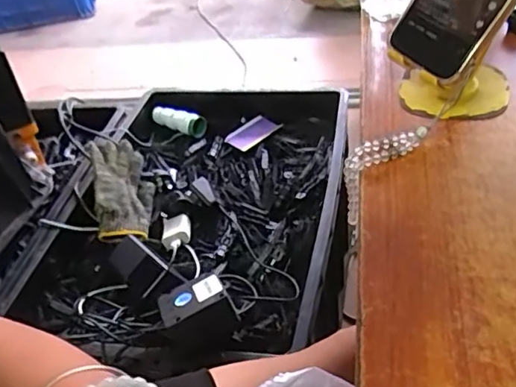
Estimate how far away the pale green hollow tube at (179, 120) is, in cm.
103.1
